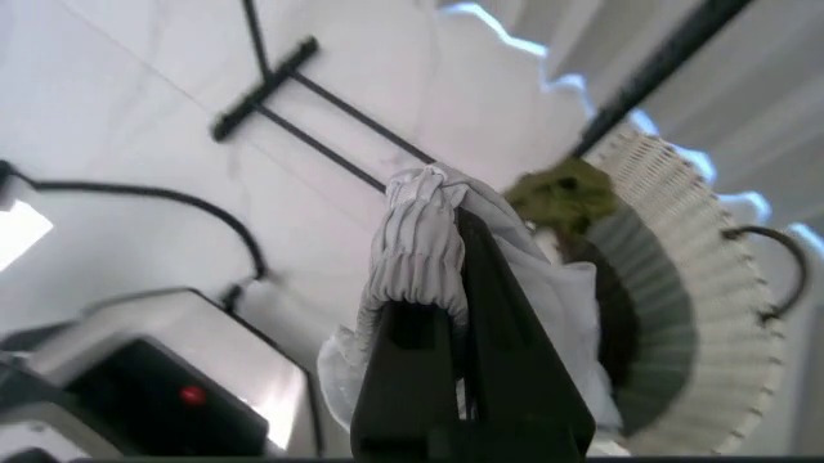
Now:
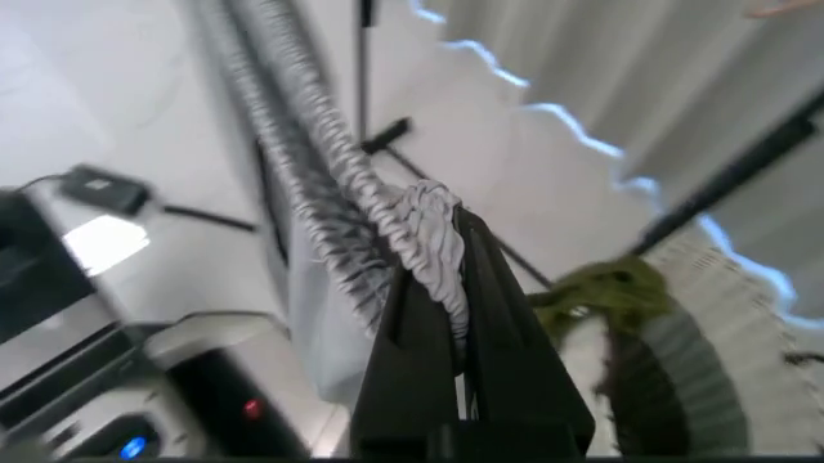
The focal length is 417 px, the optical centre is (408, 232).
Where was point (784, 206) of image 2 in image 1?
[705, 84]
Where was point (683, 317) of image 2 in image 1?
[625, 211]
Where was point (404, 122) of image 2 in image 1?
[308, 45]
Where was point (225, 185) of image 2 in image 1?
[109, 148]
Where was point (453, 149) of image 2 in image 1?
[370, 68]
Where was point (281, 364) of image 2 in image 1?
[216, 340]
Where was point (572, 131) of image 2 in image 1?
[494, 32]
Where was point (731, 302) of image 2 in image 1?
[670, 189]
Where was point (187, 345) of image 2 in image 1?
[100, 341]
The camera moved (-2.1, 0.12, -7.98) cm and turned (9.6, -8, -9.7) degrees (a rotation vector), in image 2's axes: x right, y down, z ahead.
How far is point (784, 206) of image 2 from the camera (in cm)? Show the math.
Match in image 1: (705, 84)
Lens distortion: too large to triangulate
Depth ≈ 105.9 cm
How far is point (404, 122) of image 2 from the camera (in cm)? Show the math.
Match in image 1: (308, 45)
Lens distortion: small
With the camera's turn undone = (308, 45) rotated by (-9.6, 8, 9.7) degrees = (396, 118)
Parallax in x = 396 − 404 = -8 px, too small to triangulate
Depth ≈ 134.3 cm
